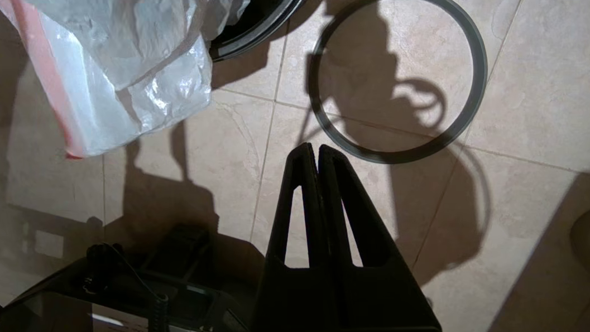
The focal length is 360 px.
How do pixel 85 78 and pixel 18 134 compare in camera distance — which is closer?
pixel 85 78

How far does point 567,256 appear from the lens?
601mm

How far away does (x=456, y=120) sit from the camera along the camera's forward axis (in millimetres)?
546

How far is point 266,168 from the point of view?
62.6 cm

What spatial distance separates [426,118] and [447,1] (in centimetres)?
16.1

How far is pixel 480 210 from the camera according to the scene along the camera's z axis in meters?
0.594

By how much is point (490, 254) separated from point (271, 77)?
1.560 feet

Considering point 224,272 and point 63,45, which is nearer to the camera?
point 63,45

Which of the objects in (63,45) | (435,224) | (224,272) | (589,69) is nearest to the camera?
(63,45)

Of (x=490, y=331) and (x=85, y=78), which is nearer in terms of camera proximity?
(x=85, y=78)

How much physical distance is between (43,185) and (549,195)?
0.920 metres

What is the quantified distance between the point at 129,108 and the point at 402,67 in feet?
1.273

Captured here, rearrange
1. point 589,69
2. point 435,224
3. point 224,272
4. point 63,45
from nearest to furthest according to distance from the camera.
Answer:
point 63,45 → point 589,69 → point 435,224 → point 224,272

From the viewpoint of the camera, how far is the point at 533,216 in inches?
23.01

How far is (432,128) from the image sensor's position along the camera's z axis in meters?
0.557

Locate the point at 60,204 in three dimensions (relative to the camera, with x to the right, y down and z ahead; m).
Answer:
(-0.485, 0.079, 0.728)

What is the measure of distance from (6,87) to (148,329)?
53.8 cm

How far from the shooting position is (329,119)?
57.7cm

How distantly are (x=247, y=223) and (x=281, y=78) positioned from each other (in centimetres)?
27.5

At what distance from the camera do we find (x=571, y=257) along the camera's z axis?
1.970ft

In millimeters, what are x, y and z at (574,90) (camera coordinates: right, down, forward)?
(390, -106, 508)

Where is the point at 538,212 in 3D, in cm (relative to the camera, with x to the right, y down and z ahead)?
(39.0, 7.5, 58.1)

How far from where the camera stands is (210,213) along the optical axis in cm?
67.9
